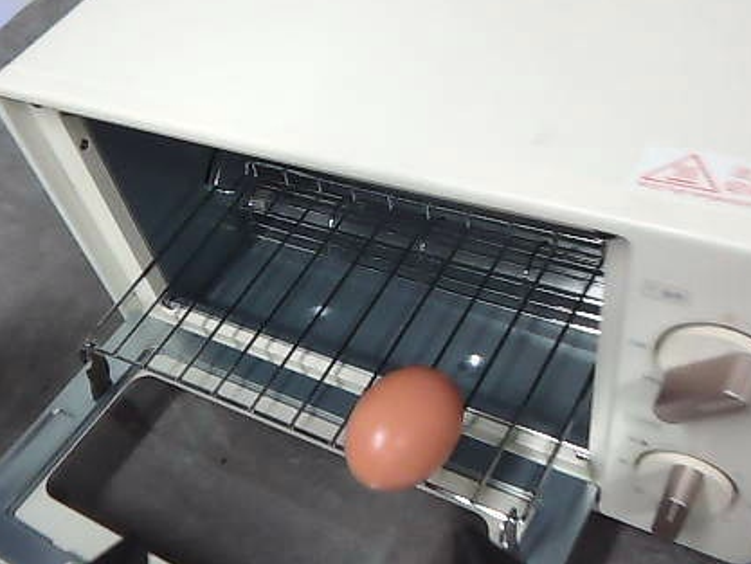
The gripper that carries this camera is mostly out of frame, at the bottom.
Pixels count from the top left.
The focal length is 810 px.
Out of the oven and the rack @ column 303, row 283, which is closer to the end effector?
If you compare the oven and the rack, the one nearest the gripper jaws is the oven.
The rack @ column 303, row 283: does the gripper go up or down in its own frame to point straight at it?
For pointing at the rack @ column 303, row 283, the required vertical shift in the gripper frame is down.
